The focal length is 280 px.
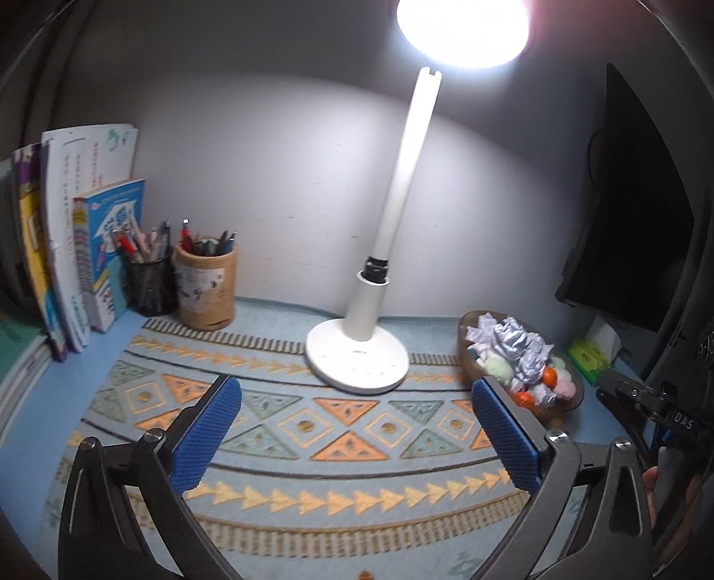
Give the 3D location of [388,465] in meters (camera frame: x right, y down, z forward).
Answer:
(0.037, 0.182, 0.257)

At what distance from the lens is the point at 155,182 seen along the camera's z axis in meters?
0.33

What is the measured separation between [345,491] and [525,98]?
2.135 ft

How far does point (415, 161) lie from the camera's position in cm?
30.8

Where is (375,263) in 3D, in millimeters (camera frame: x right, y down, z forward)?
(30, -49, 377)

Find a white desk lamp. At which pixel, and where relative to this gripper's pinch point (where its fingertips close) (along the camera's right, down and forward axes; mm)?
(357, 357), offset (5, 50, 256)

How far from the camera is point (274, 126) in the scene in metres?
0.33

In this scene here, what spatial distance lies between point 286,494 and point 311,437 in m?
0.08

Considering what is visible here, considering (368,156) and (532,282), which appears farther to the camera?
(532,282)

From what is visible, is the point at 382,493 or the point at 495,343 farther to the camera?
the point at 495,343

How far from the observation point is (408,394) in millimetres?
365

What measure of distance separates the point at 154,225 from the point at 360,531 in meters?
0.52

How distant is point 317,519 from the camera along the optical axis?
0.19m

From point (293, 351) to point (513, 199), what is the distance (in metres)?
0.47

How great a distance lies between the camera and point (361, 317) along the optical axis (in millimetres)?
405

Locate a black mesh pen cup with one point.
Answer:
[150, 281]

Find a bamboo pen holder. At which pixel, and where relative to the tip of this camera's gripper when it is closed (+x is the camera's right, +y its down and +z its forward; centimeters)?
[205, 286], offset (-20.3, -5.1, 20.8)

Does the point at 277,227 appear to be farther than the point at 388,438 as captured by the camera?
Yes

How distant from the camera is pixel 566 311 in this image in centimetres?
57.4

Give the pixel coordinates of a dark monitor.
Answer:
[634, 223]

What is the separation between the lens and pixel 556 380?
34.0cm
